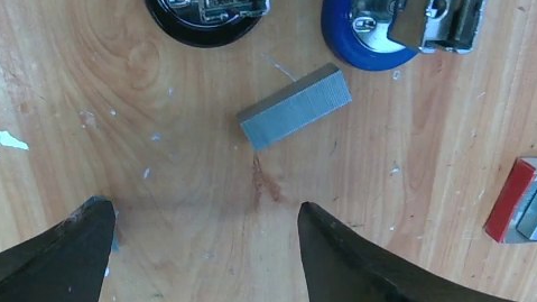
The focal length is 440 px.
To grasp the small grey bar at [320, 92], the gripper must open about 0.014m.
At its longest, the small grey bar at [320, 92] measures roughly 0.036m.
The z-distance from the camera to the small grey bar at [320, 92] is 0.141m.
